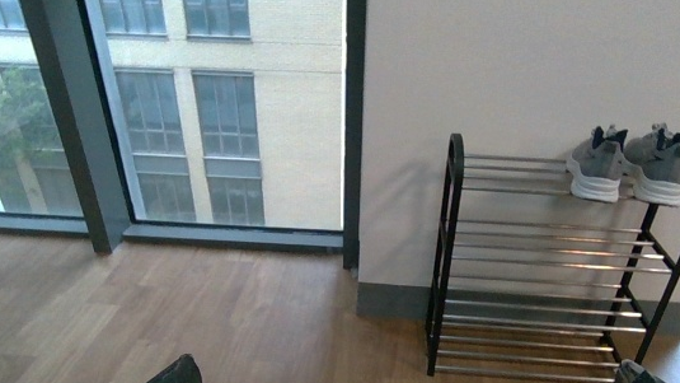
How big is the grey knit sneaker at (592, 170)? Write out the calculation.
True span ~ 13.9 cm
Endpoints: (588, 199), (599, 126)
Apparent span = sqrt((599 - 588)**2 + (199 - 126)**2) = 74 px
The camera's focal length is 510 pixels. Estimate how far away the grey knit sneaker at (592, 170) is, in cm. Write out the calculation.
Distance from the camera = focal length * true span / apparent span = 510 * 13.9 / 74 = 95.8 cm
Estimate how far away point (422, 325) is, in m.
1.295
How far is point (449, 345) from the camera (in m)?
1.243
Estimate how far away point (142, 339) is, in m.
1.267
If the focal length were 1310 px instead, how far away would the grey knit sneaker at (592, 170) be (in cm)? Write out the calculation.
Distance from the camera = focal length * true span / apparent span = 1310 * 13.9 / 74 = 246.1 cm
